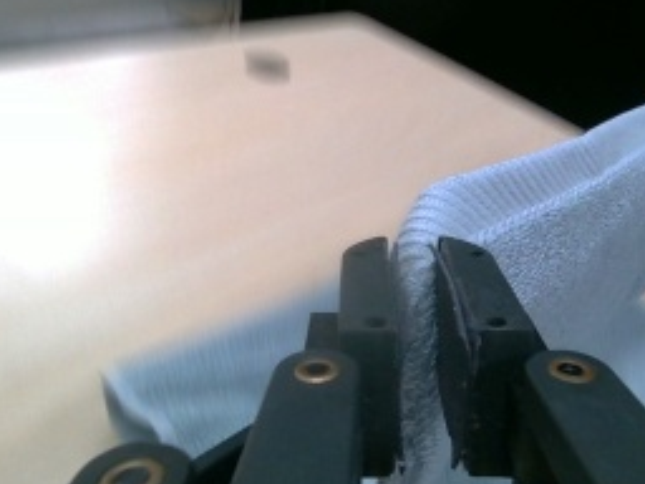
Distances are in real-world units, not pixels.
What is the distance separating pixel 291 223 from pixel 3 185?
0.612 ft

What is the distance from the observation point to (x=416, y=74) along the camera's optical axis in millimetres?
672

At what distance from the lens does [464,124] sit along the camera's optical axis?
1.942 ft

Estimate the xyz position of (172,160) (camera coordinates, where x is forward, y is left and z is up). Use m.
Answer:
(0.428, 0.113, 0.062)

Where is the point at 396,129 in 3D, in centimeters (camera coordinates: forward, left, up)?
(54.6, -7.5, 11.2)

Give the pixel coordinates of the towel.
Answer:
(568, 233)

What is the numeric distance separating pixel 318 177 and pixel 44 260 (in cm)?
21.1

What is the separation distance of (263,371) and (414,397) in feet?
0.670

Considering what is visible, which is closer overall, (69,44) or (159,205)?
(159,205)

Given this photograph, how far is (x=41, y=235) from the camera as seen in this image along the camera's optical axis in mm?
337

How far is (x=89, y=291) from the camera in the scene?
310 mm

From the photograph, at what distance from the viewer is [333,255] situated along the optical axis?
0.376 m

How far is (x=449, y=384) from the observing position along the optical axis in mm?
83

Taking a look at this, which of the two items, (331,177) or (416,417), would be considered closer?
(416,417)

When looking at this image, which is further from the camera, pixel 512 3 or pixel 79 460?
pixel 512 3

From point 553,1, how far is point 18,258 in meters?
1.224

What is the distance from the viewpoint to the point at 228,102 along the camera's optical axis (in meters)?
0.517

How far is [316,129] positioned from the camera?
511mm
